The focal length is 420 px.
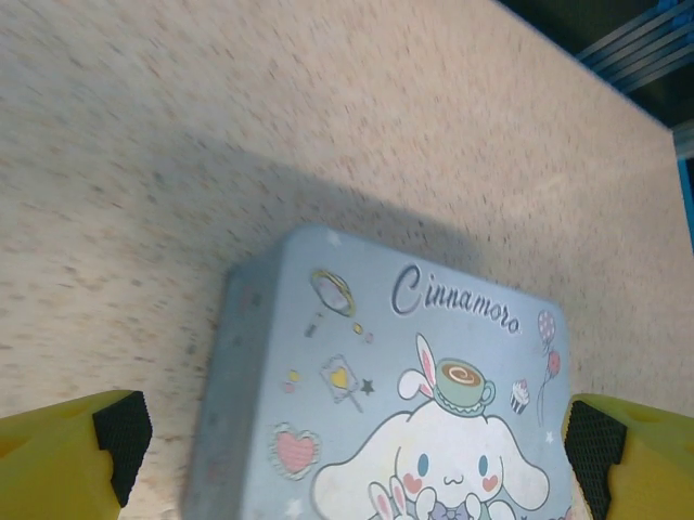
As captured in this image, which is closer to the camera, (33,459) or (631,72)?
(33,459)

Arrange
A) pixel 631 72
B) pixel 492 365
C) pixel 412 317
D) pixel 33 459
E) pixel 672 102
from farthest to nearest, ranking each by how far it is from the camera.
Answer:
pixel 672 102
pixel 631 72
pixel 492 365
pixel 412 317
pixel 33 459

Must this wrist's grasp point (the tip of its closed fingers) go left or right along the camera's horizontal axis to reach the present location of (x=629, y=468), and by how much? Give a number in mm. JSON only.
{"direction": "right", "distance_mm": 48}

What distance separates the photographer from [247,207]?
0.225 meters

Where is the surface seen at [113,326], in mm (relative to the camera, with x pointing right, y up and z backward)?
(-100, -29, -180)

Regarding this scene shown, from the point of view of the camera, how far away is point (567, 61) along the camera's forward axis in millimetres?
475

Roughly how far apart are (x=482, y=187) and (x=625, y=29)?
0.314 meters

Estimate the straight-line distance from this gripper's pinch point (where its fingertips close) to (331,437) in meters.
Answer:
0.058

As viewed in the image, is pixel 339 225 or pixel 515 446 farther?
pixel 339 225

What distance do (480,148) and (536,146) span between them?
0.283ft

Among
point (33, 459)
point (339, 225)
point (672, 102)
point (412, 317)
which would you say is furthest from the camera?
point (672, 102)

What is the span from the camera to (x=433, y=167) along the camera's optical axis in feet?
1.024

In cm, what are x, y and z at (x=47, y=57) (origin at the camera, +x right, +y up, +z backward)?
(-13.3, 9.0, -18.6)

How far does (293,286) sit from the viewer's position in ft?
0.481

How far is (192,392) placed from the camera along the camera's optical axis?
0.193 meters

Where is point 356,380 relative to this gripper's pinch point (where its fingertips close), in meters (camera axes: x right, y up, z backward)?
(0.002, -0.010, -0.061)

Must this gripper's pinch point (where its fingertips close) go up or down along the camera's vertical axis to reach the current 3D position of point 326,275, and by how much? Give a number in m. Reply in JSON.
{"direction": "up", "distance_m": 0.028}

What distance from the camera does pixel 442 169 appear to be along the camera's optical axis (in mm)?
318

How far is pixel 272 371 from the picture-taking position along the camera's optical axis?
13.7 cm

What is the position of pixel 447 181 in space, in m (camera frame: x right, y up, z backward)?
(0.076, 0.059, -0.318)

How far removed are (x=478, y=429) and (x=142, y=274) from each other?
0.165 metres

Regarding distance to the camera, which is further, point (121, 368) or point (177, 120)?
point (177, 120)

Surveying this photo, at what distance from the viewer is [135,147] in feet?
0.653

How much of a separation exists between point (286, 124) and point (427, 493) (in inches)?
7.98

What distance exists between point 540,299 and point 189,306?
0.590 ft

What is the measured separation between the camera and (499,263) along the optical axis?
333 mm

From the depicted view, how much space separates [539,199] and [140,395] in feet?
1.232
